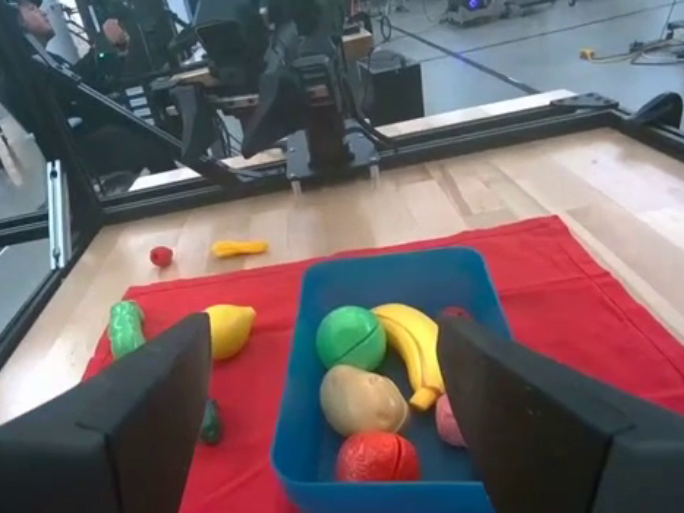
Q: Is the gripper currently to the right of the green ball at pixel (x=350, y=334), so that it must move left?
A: No
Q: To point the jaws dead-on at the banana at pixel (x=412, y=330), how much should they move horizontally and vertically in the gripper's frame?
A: Right by 7.5 cm, then down by 10.2 cm
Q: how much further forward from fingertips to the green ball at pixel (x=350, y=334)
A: ~18.4 cm
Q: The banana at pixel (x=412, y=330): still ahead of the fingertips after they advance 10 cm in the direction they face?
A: Yes
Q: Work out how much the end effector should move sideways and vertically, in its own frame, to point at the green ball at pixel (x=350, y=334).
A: Right by 3.2 cm, then down by 10.1 cm
